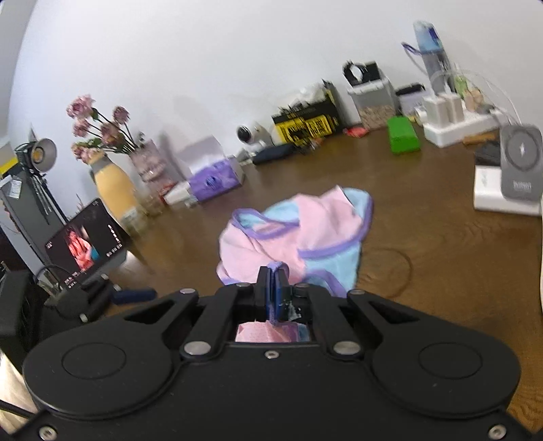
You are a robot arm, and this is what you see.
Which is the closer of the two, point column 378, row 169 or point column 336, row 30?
point column 378, row 169

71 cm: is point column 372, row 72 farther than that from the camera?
no

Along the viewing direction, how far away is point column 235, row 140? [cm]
90.2 cm

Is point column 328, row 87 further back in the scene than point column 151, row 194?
no

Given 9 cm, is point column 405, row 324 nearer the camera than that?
yes

